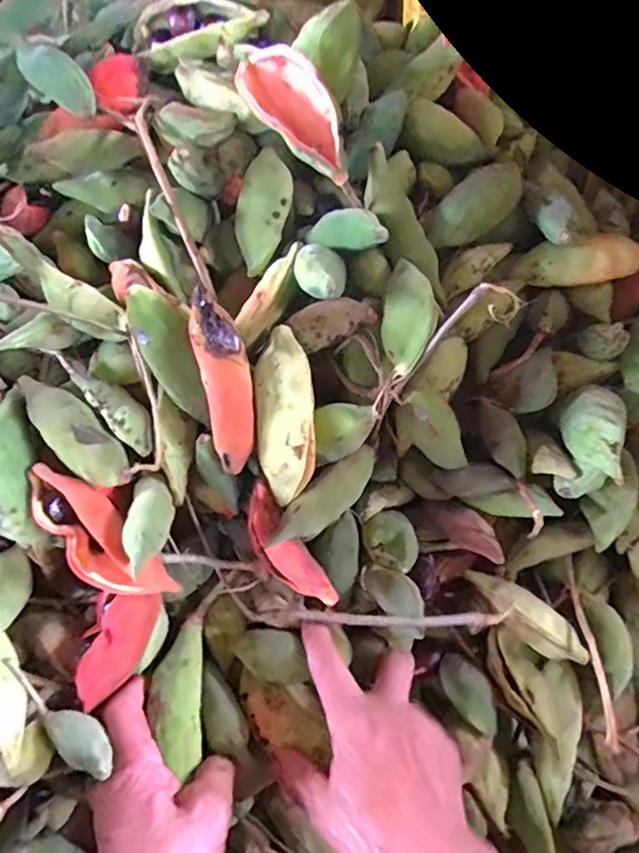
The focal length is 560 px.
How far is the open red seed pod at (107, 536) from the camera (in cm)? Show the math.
Endpoints: (39, 462), (140, 595)
Physical size ~ 10.2 cm
Apparent size = sqrt((140 - 39)**2 + (595 - 462)**2) = 167 px
Depth = focal length * physical size / apparent size = 560 * 10.2 / 167 = 34.2 cm
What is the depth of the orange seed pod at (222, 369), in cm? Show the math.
Endpoints: (198, 285), (241, 471)
Physical size ~ 11.0 cm
Apparent size = sqrt((241 - 198)**2 + (471 - 285)**2) = 191 px
Depth = focal length * physical size / apparent size = 560 * 11.0 / 191 = 32.3 cm
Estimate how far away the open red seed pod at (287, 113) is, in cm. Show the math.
Endpoints: (237, 66), (348, 177)
Physical size ~ 9.2 cm
Apparent size = sqrt((348 - 237)**2 + (177 - 66)**2) = 157 px
Depth = focal length * physical size / apparent size = 560 * 9.2 / 157 = 32.8 cm
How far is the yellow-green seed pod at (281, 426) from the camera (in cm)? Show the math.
Endpoints: (281, 324), (289, 503)
Physical size ~ 10.7 cm
Apparent size = sqrt((289 - 281)**2 + (503 - 324)**2) = 179 px
Depth = focal length * physical size / apparent size = 560 * 10.7 / 179 = 33.5 cm
